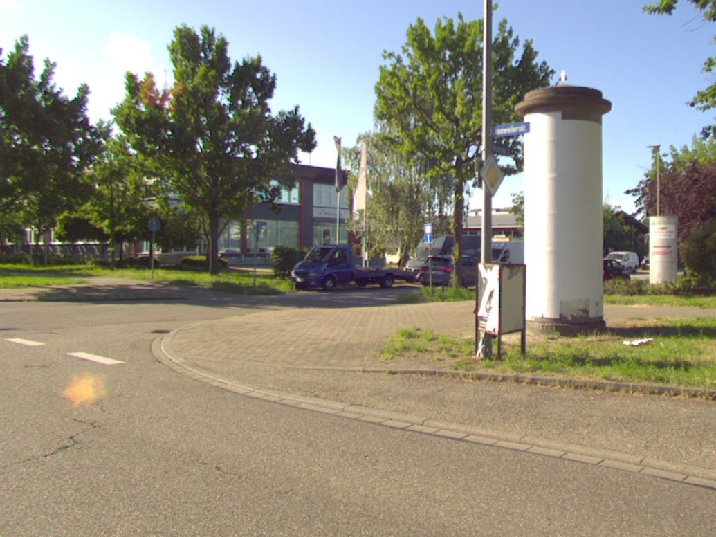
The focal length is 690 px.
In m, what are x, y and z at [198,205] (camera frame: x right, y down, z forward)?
(-7.61, -3.00, 34.25)

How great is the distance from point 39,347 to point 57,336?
212 cm

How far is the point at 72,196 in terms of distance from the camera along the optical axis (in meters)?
30.7

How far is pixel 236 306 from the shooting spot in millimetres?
23722

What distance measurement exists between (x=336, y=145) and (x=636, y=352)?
32.6 metres

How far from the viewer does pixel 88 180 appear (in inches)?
1370

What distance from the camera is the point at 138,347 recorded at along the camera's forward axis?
41.7ft

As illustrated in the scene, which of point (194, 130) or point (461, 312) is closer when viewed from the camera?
point (461, 312)

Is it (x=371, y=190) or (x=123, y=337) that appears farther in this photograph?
(x=371, y=190)

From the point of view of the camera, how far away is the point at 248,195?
36.8 meters

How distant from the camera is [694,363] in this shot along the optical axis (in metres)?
8.30

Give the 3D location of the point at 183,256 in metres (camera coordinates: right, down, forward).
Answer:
(-13.61, -1.02, 56.26)

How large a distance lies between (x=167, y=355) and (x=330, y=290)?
20075mm

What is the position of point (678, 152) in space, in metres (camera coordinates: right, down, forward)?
(23.32, -8.15, 47.74)

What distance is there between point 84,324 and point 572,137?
40.1ft

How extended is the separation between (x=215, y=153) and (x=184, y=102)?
8.77 feet

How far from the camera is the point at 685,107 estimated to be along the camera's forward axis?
64.2 ft

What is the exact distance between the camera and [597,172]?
36.8 feet

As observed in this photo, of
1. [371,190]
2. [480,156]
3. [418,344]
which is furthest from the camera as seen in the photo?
[371,190]

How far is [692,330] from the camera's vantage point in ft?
36.3

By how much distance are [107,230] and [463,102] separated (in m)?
27.5

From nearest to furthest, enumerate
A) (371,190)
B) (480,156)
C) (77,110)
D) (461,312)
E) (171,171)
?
(461,312) < (480,156) < (77,110) < (171,171) < (371,190)

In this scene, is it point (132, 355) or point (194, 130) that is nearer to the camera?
point (132, 355)
